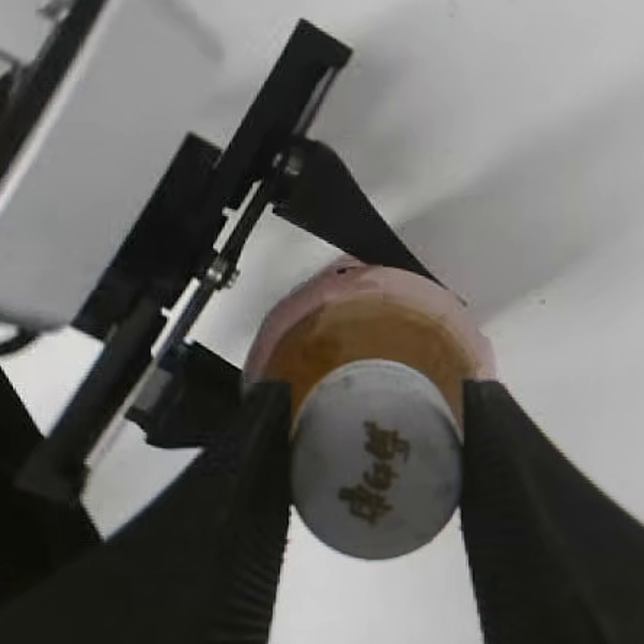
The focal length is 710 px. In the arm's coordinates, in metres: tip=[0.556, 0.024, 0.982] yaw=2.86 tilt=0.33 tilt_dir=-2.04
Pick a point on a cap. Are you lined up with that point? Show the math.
Cap: at (376, 463)
Spot straight below the gripper: (379, 435)
Error right in the picture ≈ -0.001 m
Error up in the picture ≈ -0.002 m
Picture right, in the arm's axes = (cos(yaw), sin(yaw)) = (cos(2.86), sin(2.86)) = (-0.961, 0.278)
Picture up, in the arm's axes = (-sin(yaw), cos(yaw)) = (-0.278, -0.961)
Move = error right × picture right + error up × picture up = -0.001 × (-0.961, 0.278) + (-0.002) × (-0.278, -0.961) = (0.002, 0.002) m
Target = tip + move = (0.556, 0.024) + (0.002, 0.002) = (0.558, 0.026) m
Distance to move = √(0.002² + 0.002²) = 0.003 m
Lined up (within 0.02 m)? 0.003 < 0.02, so yes
